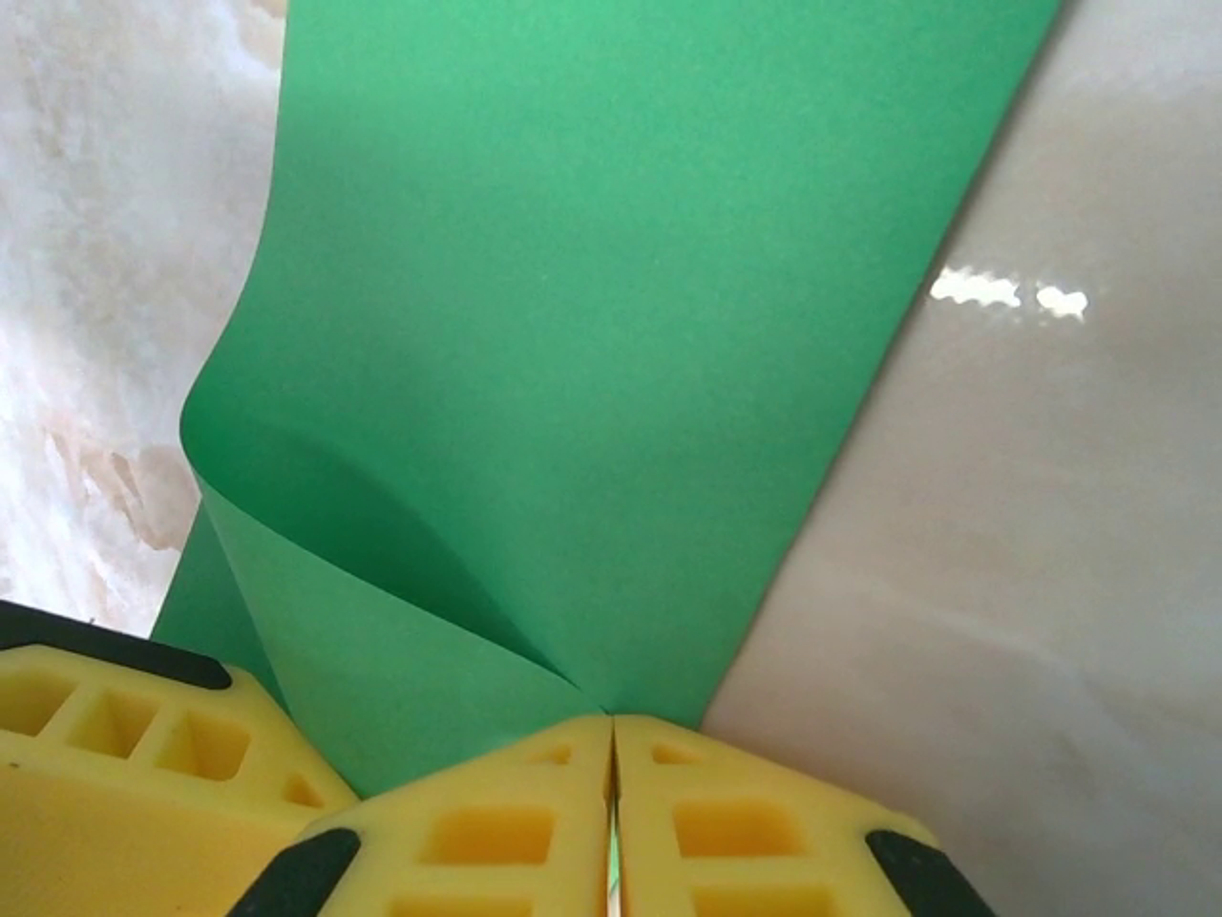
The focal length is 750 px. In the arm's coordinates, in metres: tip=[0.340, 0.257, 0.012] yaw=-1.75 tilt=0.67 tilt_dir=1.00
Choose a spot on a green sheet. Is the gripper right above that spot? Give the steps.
Green sheet: at (596, 253)
Spot straight below the gripper: (626, 743)
Error right in the picture ≈ -0.001 m
Error up in the picture ≈ 0.059 m
Picture right, in the arm's axes = (cos(yaw), sin(yaw)) = (cos(-1.75), sin(-1.75)) = (-0.178, -0.984)
Picture up, in the arm's axes = (-sin(yaw), cos(yaw)) = (0.984, -0.178)
Move = error right · picture right + error up · picture up = -0.001 · (-0.178, -0.984) + 0.059 · (0.984, -0.178) = (0.058, -0.010) m
Target = tip + move = (0.340, 0.257) + (0.058, -0.010) = (0.398, 0.247) m
Distance to move = √(0.058² + (-0.010)²) = 0.059 m
Lined up (within 0.02 m)? 0.059 ≥ 0.02, so no
